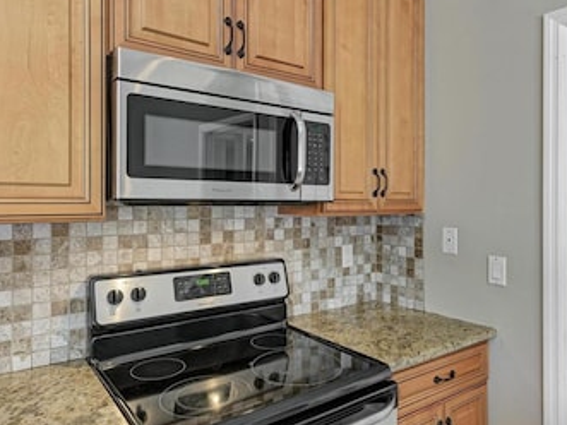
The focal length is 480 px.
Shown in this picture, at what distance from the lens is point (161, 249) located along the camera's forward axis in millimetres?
1779

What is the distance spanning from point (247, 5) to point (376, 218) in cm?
126

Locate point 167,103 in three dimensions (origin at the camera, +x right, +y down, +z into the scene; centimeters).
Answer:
(-33, -31, 136)

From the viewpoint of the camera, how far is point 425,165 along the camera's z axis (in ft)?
7.14

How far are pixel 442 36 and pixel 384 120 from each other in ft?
1.59

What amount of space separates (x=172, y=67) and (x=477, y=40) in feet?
4.31

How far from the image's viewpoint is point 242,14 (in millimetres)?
1583

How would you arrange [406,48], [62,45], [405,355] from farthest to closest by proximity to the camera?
[406,48], [405,355], [62,45]

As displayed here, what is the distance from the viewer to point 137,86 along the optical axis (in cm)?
131

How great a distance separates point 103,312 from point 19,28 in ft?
2.87

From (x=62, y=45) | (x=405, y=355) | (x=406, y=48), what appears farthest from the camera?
(x=406, y=48)

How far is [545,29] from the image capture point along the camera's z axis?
172cm

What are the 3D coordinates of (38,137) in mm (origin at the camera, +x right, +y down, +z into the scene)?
(-616, -189, 1217)

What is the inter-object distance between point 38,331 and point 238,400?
694 millimetres

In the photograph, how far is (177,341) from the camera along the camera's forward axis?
1741 millimetres

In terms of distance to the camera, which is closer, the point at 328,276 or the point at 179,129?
the point at 179,129

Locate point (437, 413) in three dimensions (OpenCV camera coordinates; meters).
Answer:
(0.57, 0.74, 1.76)

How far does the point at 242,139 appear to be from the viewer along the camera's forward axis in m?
1.53

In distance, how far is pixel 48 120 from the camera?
1.23m

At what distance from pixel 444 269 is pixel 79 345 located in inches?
58.5

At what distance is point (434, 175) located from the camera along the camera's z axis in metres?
2.14

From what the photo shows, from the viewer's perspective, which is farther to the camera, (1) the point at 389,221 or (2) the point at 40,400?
(1) the point at 389,221
